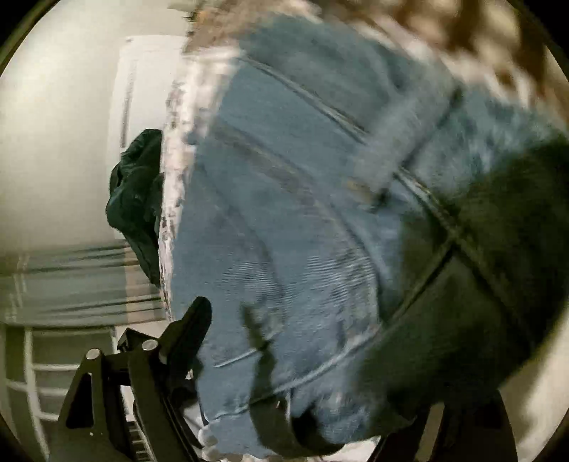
Prompt: Answer this for the image: the point at [315, 90] closer to the camera than the point at [376, 89]?
Response: No.

Prompt: What's the distance to the point at [158, 170] from the camera position?
Response: 1.43 m.

Prompt: What distance separates the point at [158, 245] from the camera?
Response: 1.61 m.

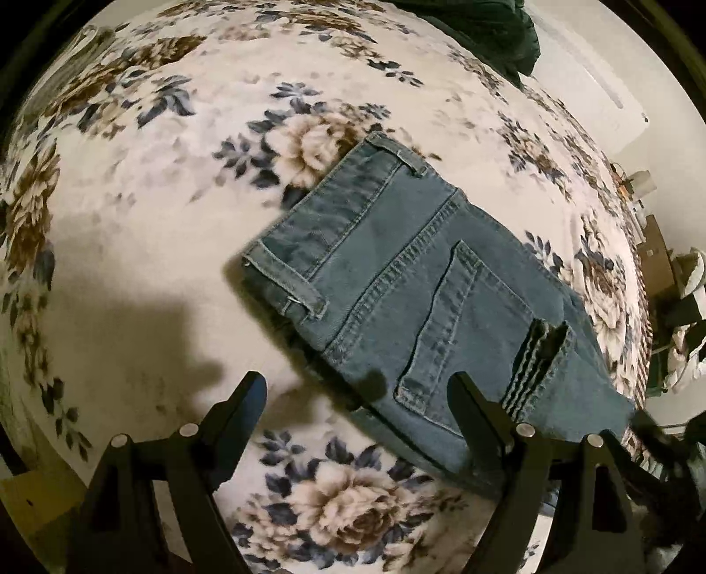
Prompt: Answer this for the image: the point at [258, 173] closer to the camera than the point at [213, 291]?
Response: No.

Prompt: What's the distance to the point at [380, 168] from the camera position?
Response: 0.21 m.

Prompt: What distance separates the point at [148, 306] from the camera?
Response: 0.16 m.

